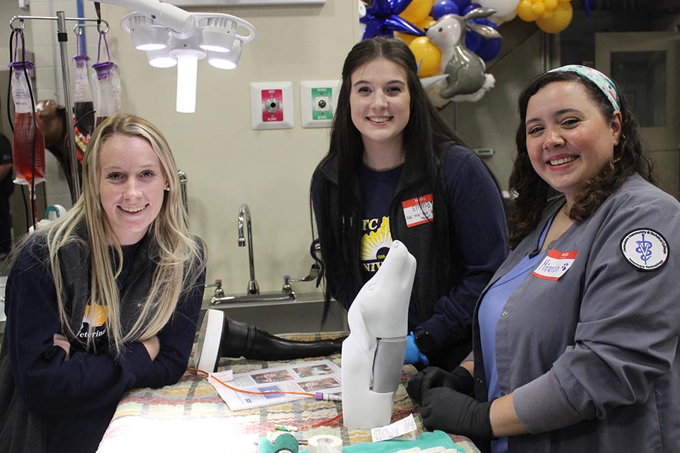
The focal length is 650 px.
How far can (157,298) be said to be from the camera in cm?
162

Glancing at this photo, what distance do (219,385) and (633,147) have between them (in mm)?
1084

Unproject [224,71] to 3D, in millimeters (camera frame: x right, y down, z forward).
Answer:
(-457, -613, 2584)

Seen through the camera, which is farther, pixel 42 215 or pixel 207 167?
pixel 42 215

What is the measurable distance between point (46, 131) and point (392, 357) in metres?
2.08

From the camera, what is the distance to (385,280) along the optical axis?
52.3 inches

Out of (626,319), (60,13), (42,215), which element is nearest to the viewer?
(626,319)

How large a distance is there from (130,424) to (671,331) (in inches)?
42.0

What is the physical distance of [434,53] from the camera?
146 inches

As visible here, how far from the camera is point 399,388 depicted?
158 centimetres

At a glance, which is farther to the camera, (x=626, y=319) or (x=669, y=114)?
(x=669, y=114)

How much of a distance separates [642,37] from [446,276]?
5.30 meters

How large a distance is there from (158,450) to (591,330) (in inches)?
32.9

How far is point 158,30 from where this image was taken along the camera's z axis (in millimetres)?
1587

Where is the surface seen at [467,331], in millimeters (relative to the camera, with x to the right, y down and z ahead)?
(362, 298, 1828)

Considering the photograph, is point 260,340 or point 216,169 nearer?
point 260,340

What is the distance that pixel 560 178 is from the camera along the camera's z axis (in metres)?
1.31

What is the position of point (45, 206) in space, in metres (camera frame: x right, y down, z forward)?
(-1.39, -0.09, 3.08)

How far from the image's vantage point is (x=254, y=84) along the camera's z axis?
102 inches

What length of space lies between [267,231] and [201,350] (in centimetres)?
103

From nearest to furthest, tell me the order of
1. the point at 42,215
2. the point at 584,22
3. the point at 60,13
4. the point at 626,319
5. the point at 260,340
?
1. the point at 626,319
2. the point at 260,340
3. the point at 60,13
4. the point at 42,215
5. the point at 584,22

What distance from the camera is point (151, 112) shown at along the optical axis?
2.57 meters

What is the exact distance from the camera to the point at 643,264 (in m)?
1.09
